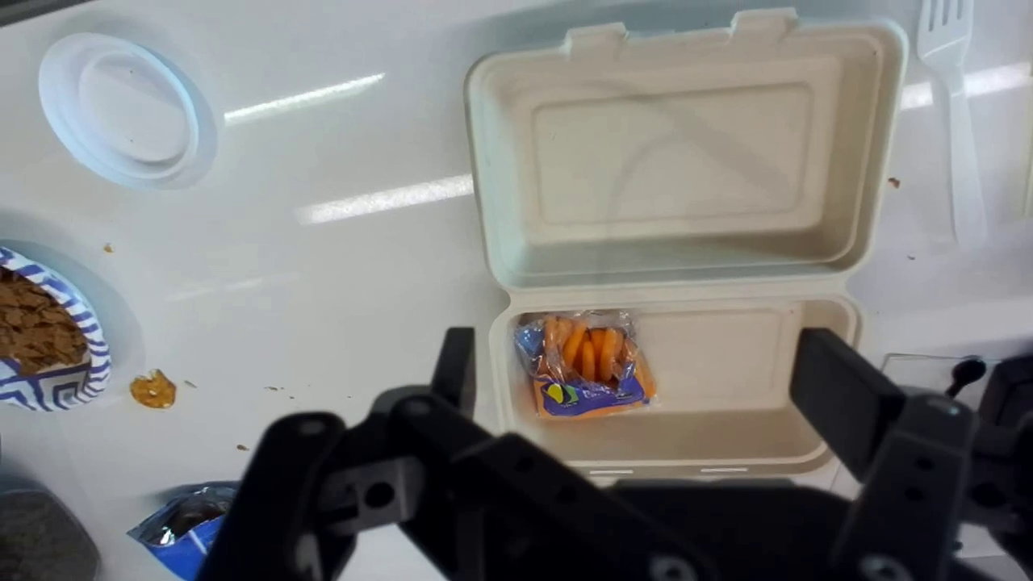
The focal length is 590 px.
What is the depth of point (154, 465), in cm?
55.6
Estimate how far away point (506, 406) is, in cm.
42.9
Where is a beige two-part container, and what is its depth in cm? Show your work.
Location: (683, 150)
Edge pixels: (485, 246), (870, 240)
Size in pixels = √((870 - 485)² + (246 - 240)²) = 385 px
Real size ≈ 22.3 cm
Distance from the camera = focal length · real size / size in pixels = 590 · 22.3 / 385 = 34.2 cm
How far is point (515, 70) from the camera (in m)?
0.338
